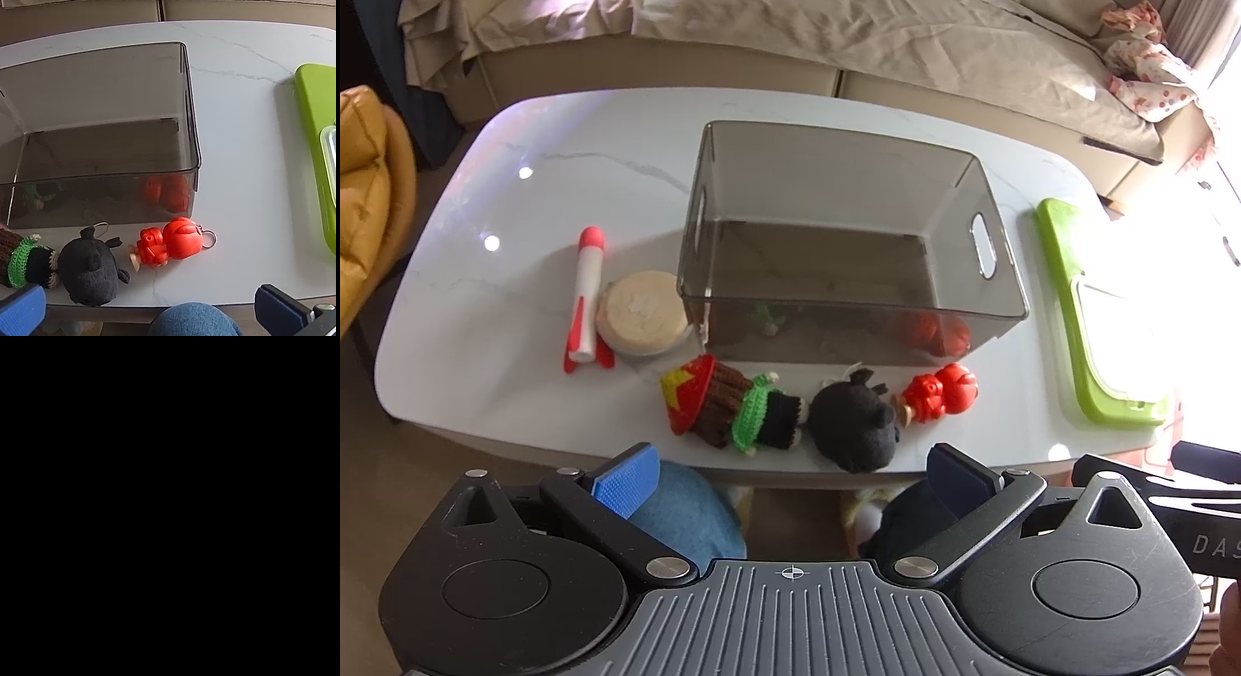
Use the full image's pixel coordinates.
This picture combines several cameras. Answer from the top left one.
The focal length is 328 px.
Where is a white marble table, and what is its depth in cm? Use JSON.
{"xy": [245, 100], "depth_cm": 51.5}
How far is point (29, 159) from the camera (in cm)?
50.3
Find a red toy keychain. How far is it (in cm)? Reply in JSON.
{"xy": [170, 244], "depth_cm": 38.4}
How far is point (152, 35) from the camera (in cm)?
61.0
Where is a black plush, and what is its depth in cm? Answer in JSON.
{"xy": [91, 270], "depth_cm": 35.9}
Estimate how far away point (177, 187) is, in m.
0.349
